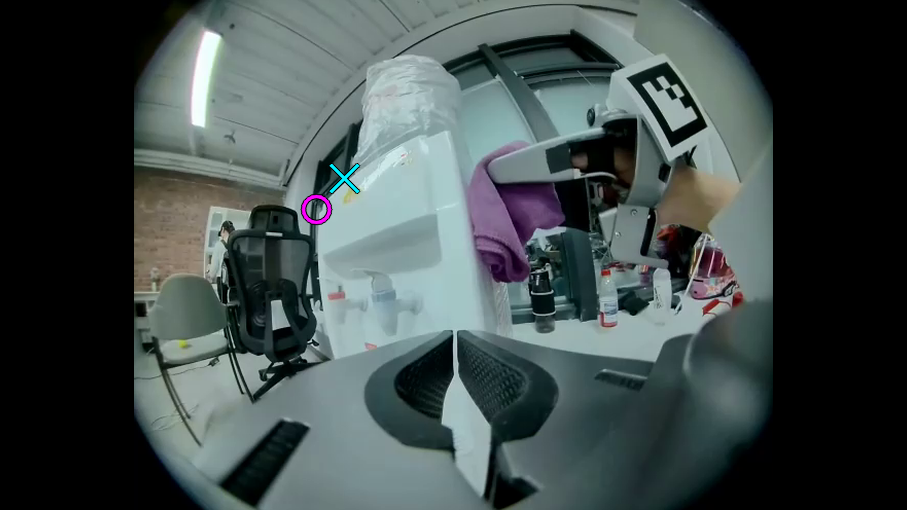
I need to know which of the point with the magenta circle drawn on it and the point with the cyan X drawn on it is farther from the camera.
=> The point with the magenta circle drawn on it.
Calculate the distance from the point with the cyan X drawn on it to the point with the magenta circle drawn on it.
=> 33.0 inches.
